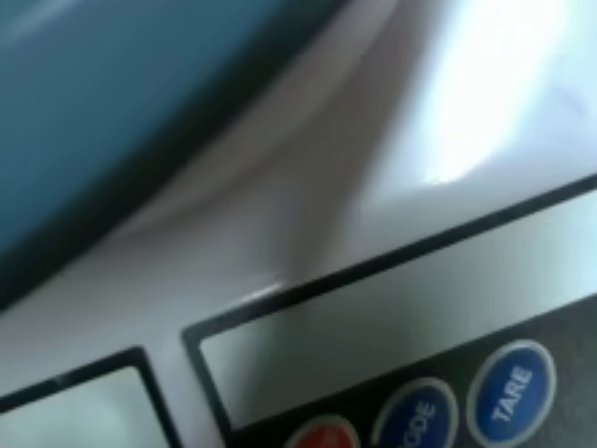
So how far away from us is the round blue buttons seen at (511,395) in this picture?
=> ~121 millimeters
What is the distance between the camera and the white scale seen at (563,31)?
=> ~118 millimeters
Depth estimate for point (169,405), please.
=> ~123 millimeters
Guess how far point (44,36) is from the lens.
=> ~108 millimeters
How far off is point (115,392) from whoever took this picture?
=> ~123 millimeters
